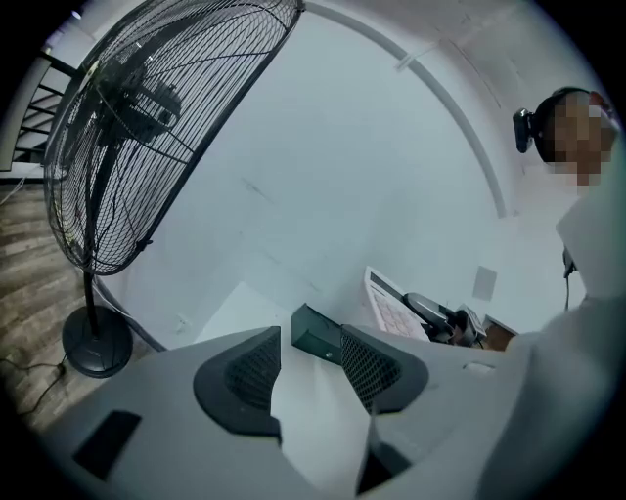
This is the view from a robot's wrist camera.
### Is pixel 259,260 or pixel 352,311 the nearer one?
Pixel 259,260 is nearer.

### How far away from the viewer does pixel 305,216 sit?
Around 51.5 cm.

### Camera-to-pixel 332,256 range?
55.7 cm.

### camera to pixel 280,129 distance pls
Looks like 44.0 cm.

### I want to know how far pixel 323,117 is from the camera.
About 44.9 cm.

### Camera-to-pixel 318,246 range?
54.3 cm from the camera.

### How far apart, point to point, are pixel 332,256 and pixel 318,246?
Roughly 6.6 cm.

### Can you measure pixel 305,216 to pixel 352,311?
Just about 45.1 cm.

